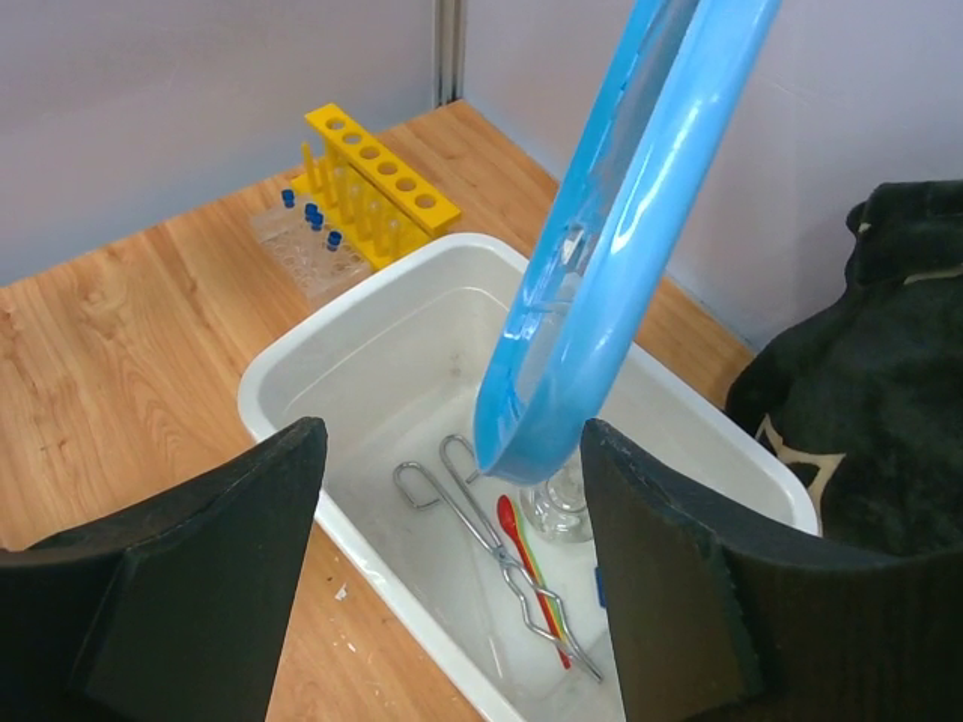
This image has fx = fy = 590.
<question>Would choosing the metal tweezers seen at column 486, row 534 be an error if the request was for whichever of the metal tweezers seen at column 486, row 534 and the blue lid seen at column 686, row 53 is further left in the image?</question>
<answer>No</answer>
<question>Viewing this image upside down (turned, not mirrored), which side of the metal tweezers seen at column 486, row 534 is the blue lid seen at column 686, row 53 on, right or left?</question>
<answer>Left</answer>
